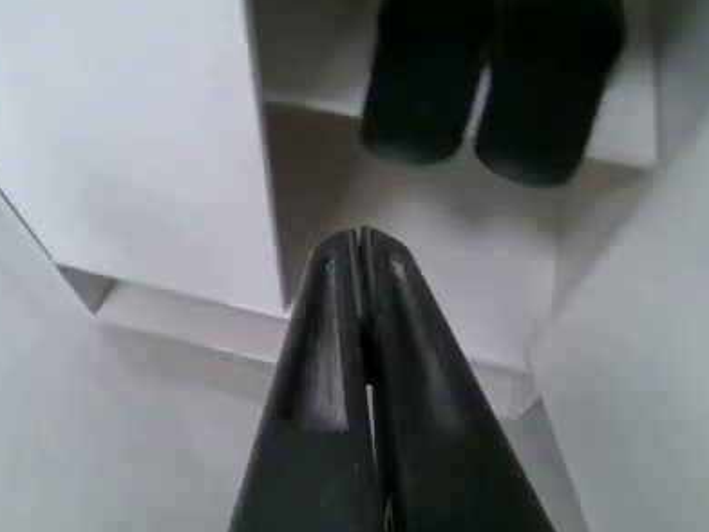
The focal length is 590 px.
Point 216,449 — depth? Roughly is fine. Answer: 0.67 meters.
Camera-to-point 192,491 range? Roughly is fine. Answer: 0.65 meters.
Now find how far point 373,78 is from point 170,493. Roughly is fine. Answer: 0.49 meters.
Point 373,78 or point 56,525, which one's closer? Answer: Point 373,78.
Can you measure point 192,491 to point 556,471? Roughly is fine. Answer: 0.41 meters.
Where along the depth axis is point 2,429, counting from the camera? Roughly is fine. Answer: 0.68 meters.
Distance between point 56,525 and point 2,429 please
Roughly is fine. Answer: 0.14 meters.
What's the distance to point 170,493 from the camera position? Roughly is fine. Answer: 0.65 meters.
